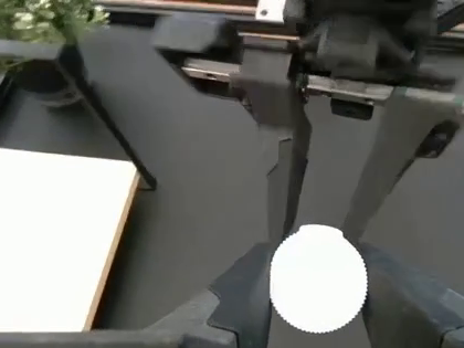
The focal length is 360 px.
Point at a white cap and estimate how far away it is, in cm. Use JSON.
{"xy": [318, 270], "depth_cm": 8.9}
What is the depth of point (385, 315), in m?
0.08
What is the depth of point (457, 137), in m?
0.41
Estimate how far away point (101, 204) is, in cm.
31.6
